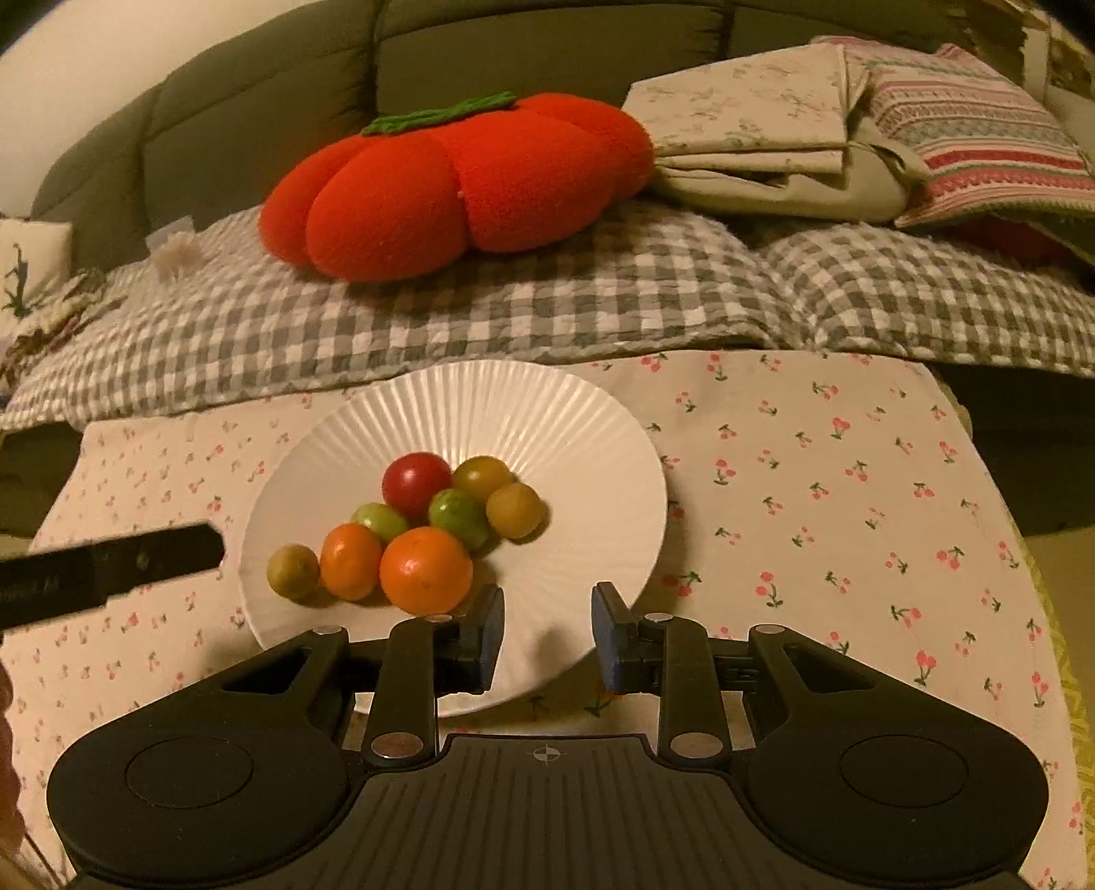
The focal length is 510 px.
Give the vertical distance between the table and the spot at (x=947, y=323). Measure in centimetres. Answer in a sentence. Its height is 2.7 cm.
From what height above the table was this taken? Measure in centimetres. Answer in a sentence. It's 21.2 cm up.
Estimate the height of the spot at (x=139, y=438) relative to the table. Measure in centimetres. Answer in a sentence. Its height is 0.0 cm.
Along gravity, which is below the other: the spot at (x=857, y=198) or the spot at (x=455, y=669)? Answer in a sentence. It's the spot at (x=857, y=198).
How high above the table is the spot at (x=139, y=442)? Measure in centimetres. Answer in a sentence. Its height is 0.0 cm.
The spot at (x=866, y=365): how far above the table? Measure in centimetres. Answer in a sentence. Its height is 1.7 cm.
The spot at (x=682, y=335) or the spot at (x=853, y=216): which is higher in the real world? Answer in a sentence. It's the spot at (x=853, y=216).
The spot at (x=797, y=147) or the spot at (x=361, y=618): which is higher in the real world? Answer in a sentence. It's the spot at (x=797, y=147).
